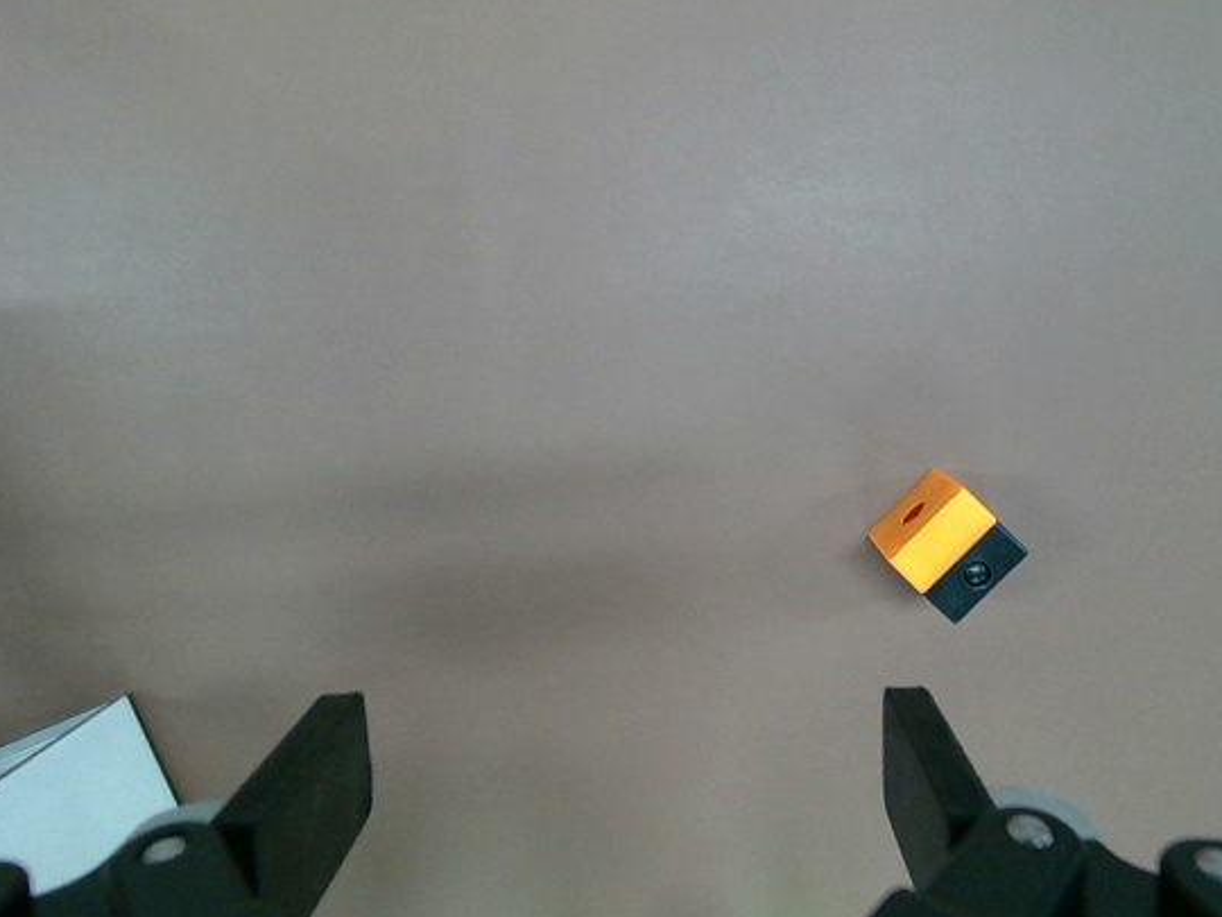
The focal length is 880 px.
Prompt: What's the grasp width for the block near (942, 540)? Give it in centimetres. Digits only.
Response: 8.8

